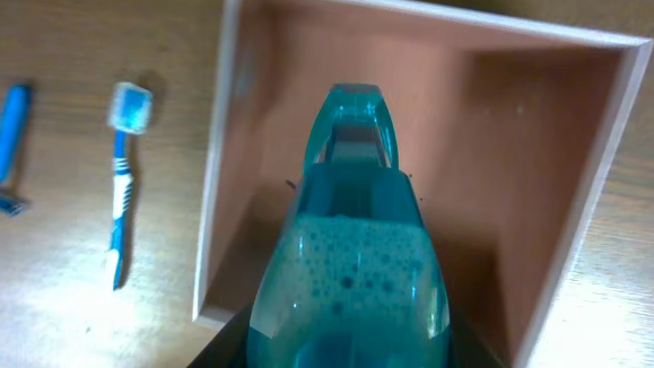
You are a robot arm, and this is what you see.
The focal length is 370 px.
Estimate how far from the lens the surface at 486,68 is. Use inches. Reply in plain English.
Relative to the camera, the surface at 486,68 sits at a depth of 10.0 inches.
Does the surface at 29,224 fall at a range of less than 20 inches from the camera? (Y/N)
Y.
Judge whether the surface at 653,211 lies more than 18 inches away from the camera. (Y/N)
N.
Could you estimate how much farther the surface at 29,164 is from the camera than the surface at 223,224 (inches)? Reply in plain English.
The surface at 29,164 is more remote from the camera than the surface at 223,224 by 3.5 inches.
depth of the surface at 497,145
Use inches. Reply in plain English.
Seen from the camera, the surface at 497,145 lies at a depth of 10.3 inches.
